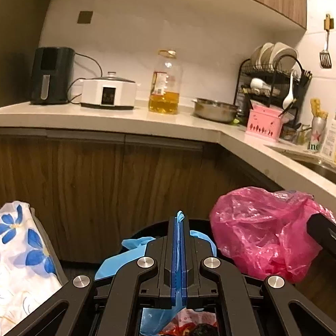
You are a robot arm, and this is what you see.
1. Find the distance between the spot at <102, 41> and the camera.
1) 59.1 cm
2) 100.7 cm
2)
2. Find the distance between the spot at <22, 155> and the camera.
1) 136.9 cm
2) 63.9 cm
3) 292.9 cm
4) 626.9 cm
2)
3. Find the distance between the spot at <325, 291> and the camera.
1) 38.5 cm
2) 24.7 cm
2)
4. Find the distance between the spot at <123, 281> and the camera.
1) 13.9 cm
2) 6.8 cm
2)
